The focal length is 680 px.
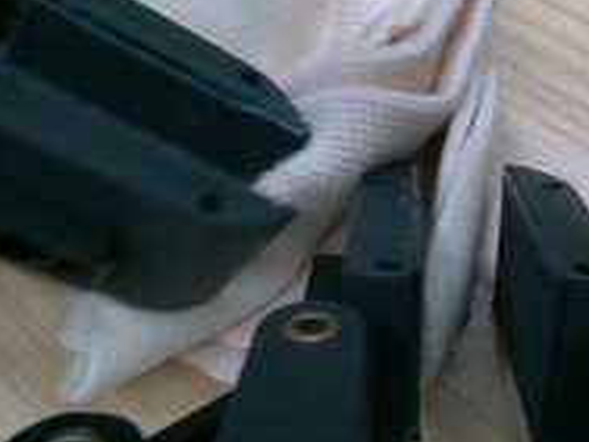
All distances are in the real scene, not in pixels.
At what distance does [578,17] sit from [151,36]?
8.9 centimetres

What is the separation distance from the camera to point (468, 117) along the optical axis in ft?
0.309

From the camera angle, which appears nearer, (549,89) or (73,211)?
(73,211)

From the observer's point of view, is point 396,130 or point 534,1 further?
point 534,1

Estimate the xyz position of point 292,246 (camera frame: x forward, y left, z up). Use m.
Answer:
(0.096, 0.000, -0.003)

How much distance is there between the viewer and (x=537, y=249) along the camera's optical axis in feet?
0.238

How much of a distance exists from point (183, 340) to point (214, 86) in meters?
0.037

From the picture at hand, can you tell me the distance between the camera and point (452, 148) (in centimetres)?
9.3

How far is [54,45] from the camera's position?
85 mm

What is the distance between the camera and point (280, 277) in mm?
100

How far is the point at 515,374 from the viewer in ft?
0.265

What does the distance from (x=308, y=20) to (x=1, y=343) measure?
7.4 centimetres

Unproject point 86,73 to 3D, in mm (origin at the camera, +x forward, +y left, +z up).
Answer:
(87, 25, 18)

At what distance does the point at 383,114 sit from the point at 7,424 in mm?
77

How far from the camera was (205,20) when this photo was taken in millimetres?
110

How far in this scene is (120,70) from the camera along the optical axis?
8.7cm

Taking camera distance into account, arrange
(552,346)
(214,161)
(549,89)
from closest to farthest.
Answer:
(552,346)
(214,161)
(549,89)

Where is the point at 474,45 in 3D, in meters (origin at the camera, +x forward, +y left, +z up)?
(0.096, -0.026, 0.026)

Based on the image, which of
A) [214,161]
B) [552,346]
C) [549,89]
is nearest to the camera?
[552,346]

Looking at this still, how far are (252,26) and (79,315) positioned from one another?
53mm

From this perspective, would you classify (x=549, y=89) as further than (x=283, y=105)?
Yes

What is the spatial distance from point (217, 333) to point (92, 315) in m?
0.019

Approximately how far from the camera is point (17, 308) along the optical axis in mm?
126
